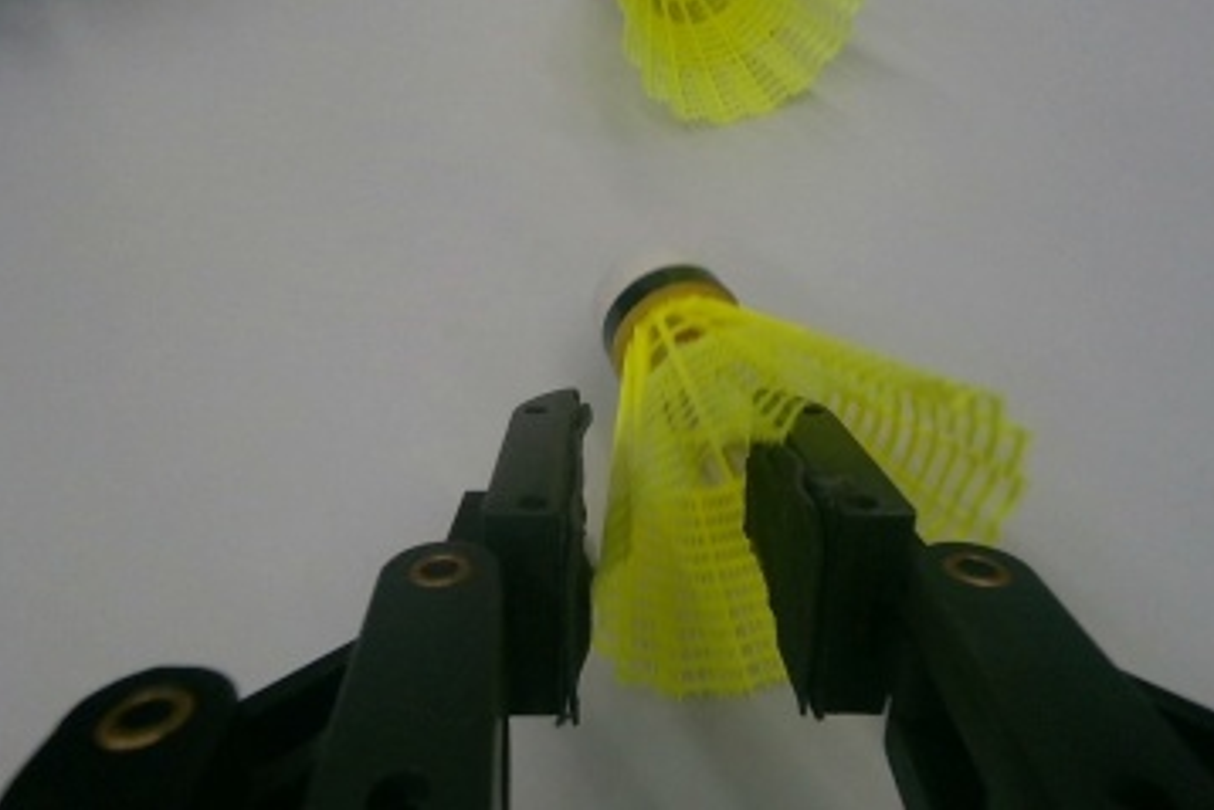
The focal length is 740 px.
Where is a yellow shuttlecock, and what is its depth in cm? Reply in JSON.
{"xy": [730, 55], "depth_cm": 20.4}
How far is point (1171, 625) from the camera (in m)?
0.124
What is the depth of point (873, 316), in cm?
16.2
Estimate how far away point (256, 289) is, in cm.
17.8
